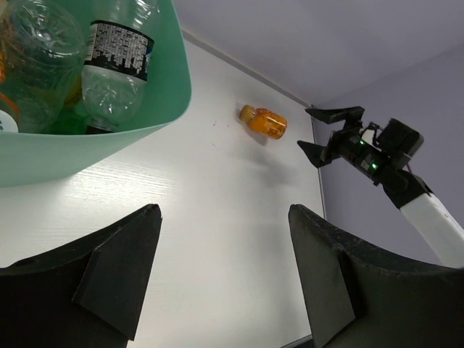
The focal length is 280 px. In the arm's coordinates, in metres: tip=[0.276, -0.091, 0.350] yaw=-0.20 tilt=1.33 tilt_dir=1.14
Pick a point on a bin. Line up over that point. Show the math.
Bin: pixel (32, 159)
Where the gripper would land: (56, 253)
Error right in the picture ≈ -0.071 m
Error up in the picture ≈ 0.058 m
Picture right, in the arm's axes = (cos(yaw), sin(yaw)) = (cos(-0.20), sin(-0.20)) = (0.980, -0.199)
Picture up, in the arm's axes = (-sin(yaw), cos(yaw)) = (0.199, 0.980)
Move = error right × picture right + error up × picture up = -0.071 × (0.980, -0.199) + 0.058 × (0.199, 0.980) = (-0.058, 0.071) m
Target = tip + move = (0.276, -0.091) + (-0.058, 0.071) = (0.218, -0.020) m
Distance to move = √((-0.058)² + 0.071²) = 0.092 m
Lined up to begin with (within 0.02 m)? 0.092 ≥ 0.02, so no
